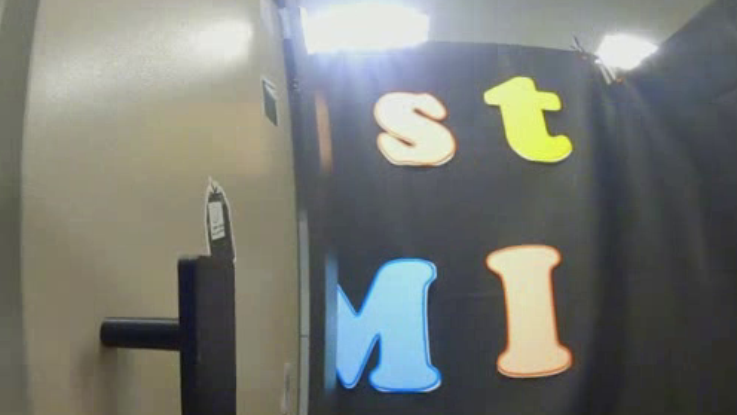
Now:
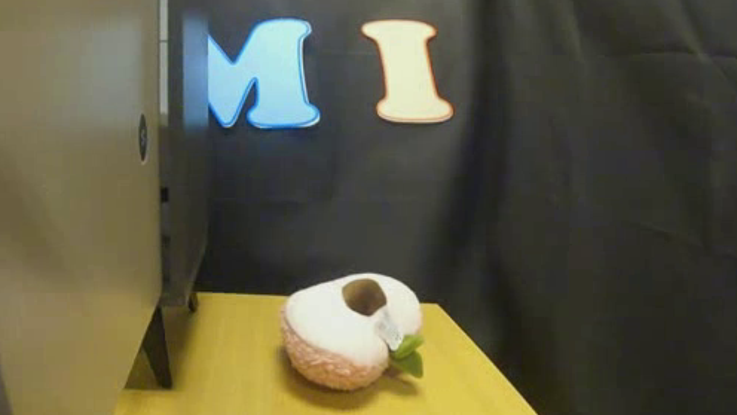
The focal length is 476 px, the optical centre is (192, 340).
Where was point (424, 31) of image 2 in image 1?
[548, 258]
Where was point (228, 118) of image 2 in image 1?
[351, 378]
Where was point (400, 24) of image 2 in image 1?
[524, 251]
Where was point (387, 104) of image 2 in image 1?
[507, 357]
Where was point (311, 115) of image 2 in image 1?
[431, 379]
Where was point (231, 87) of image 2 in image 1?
[355, 342]
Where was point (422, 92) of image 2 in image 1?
[543, 339]
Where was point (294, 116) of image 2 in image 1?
[416, 380]
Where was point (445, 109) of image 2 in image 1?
[564, 357]
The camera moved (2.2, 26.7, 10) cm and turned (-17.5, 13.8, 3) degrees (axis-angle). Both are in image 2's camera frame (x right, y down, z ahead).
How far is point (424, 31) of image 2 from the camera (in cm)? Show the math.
In image 1: (548, 258)
Lens distortion: too large to triangulate
Estimated depth ≈ 69.0 cm
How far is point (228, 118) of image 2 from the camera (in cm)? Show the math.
In image 1: (351, 378)
Lens distortion: too large to triangulate
Estimated depth ≈ 78.6 cm
